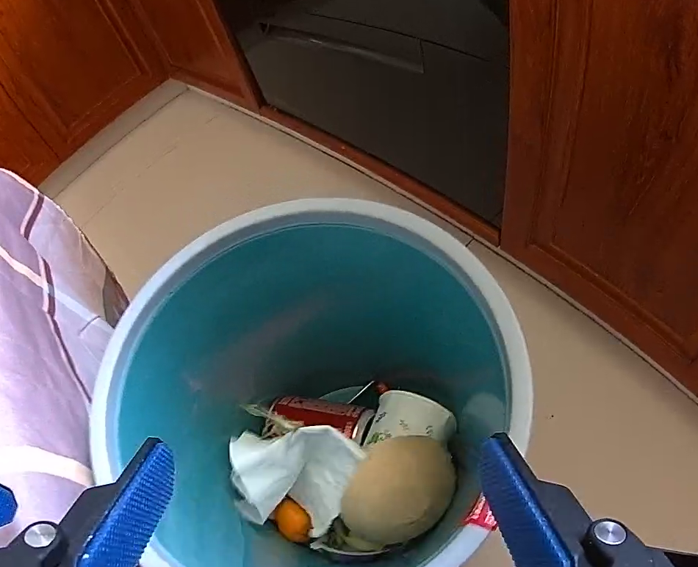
What's the camera's distance to the spot at pixel (x=605, y=226) (centimeters)? -> 42.3 cm.
Say the depth of the spot at pixel (x=670, y=336). In centimeters, please. -> 43.1 cm.
what is distance of the spot at pixel (x=658, y=213) to the camera
In centimeters, please. -> 34.8 cm.
How far is the spot at pixel (x=599, y=178) from where the picture was taken (centimeters)? -> 38.8 cm.
Is the spot at pixel (x=73, y=117) more in the foreground than the spot at pixel (x=638, y=332)? (yes/no) -> No.
how far the spot at pixel (x=599, y=178) from the spot at pixel (x=670, y=336)
In centimeters, please. -> 21.2 cm.
What's the range from the camera to the spot at pixel (x=447, y=189) (centimeters)? -> 63.5 cm.
how far between the spot at pixel (x=447, y=189) and the spot at pixel (x=658, y=213)
In centimeters, please. -> 32.9 cm.
